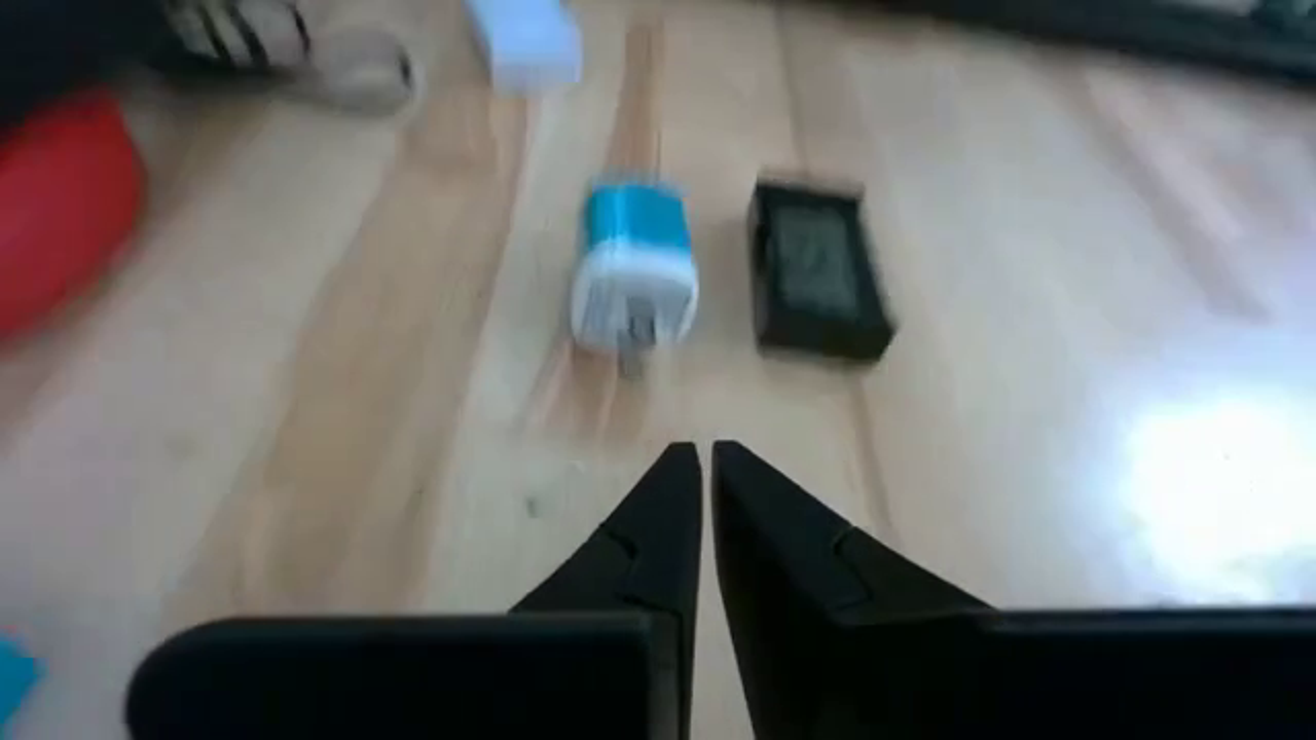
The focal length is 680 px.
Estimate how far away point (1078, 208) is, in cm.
25.7
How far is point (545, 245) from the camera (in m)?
0.197
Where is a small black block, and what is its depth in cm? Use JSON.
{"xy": [821, 270], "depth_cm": 19.0}
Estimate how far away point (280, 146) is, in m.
0.207
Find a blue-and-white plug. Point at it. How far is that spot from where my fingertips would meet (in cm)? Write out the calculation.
Where the fingertips would meet: at (722, 479), depth ≈ 10.9 cm
Blue-and-white plug: at (632, 264), depth ≈ 15.9 cm
Forward = object depth - fingertip depth = 15.9 - 10.9 = 5.0 cm
Right of the fingertips ≈ -1.6 cm
Down from the fingertips ≈ -4.2 cm
Distance = sqrt(forward^2 + right^2 + down^2) = sqrt(5.0^2 + (-1.6)^2 + (-4.2)^2) = 6.7 cm
